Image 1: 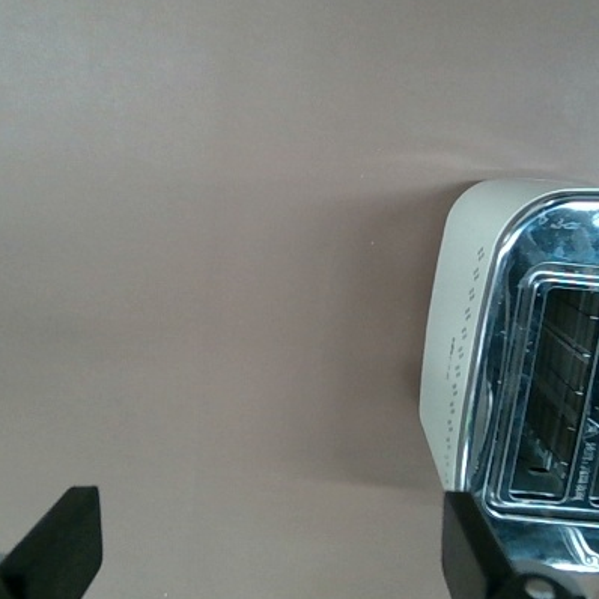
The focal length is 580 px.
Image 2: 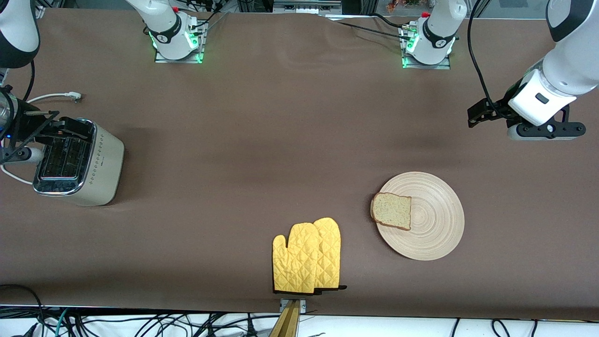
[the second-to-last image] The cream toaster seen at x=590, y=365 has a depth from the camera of 35.4 centimeters.
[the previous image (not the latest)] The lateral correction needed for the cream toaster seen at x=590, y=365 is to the right.
